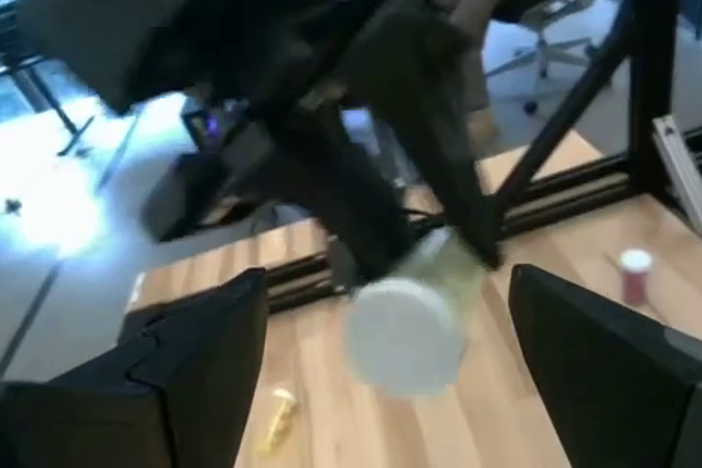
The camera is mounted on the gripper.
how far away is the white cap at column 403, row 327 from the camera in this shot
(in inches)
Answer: 4.0
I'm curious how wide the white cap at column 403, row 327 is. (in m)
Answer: 0.026
